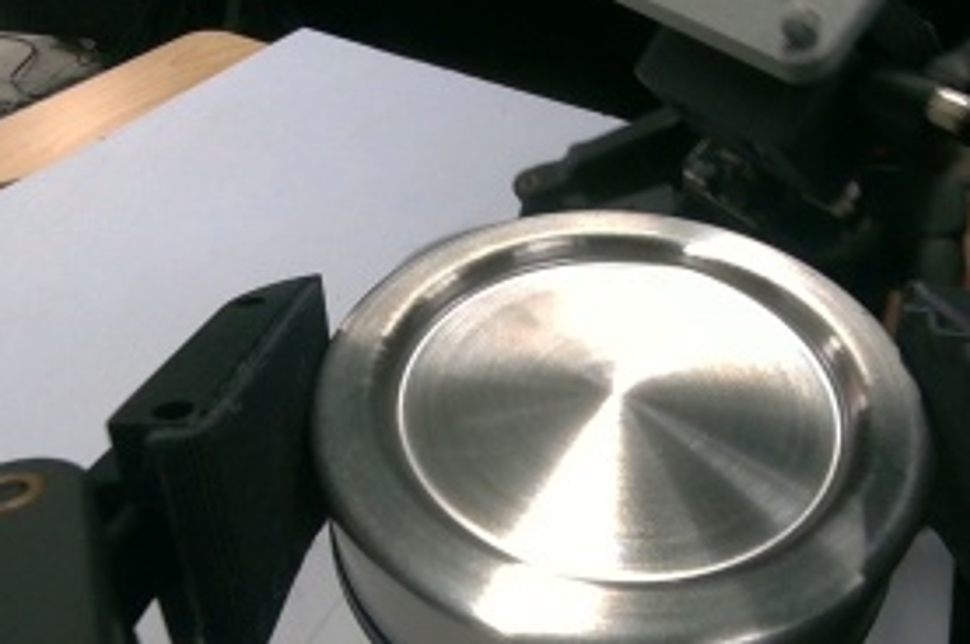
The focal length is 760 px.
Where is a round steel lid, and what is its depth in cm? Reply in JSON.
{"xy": [621, 460], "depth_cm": 9.1}
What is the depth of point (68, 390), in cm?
31.4
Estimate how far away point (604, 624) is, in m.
0.07
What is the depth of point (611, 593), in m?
0.08
